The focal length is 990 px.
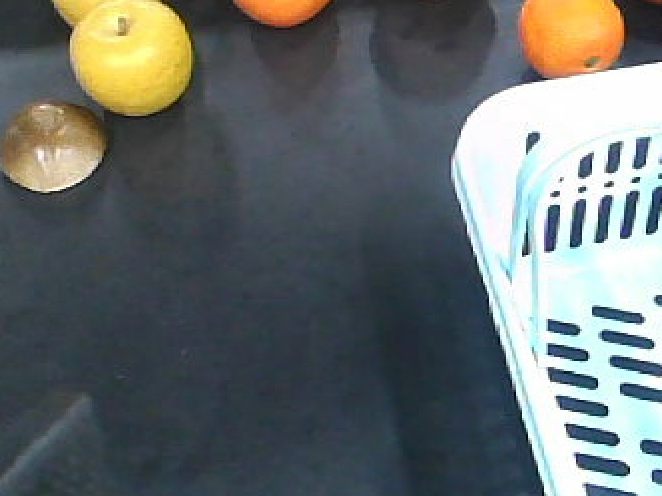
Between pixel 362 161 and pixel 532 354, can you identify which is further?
pixel 362 161

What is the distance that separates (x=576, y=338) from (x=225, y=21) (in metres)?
0.377

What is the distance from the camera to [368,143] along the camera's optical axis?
0.692m

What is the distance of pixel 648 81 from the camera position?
50.6 centimetres

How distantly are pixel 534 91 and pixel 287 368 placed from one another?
0.221 m

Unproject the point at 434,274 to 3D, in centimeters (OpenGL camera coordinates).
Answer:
(6.5, -1.7, -62.5)

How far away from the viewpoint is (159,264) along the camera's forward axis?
0.646m

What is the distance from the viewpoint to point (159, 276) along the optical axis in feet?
2.101

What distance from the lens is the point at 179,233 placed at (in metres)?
0.659

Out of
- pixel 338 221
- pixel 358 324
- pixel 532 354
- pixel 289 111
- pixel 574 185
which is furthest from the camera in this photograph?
pixel 289 111

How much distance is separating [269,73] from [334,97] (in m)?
0.055

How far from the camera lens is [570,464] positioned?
0.402m

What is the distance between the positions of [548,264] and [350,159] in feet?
0.523

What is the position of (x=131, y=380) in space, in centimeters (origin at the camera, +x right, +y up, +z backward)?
(-11.6, -7.7, -59.8)

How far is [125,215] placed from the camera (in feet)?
2.199

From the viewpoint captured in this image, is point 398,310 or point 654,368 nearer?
point 654,368

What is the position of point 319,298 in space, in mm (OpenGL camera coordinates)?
(-7, -31, -620)

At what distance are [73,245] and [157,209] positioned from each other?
0.057m

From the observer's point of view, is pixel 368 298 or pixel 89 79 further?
pixel 89 79

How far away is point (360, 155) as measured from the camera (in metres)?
0.686

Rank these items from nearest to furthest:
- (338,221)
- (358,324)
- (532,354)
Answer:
(532,354) → (358,324) → (338,221)

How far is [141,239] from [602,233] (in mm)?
297

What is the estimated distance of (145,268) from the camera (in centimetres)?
64.4
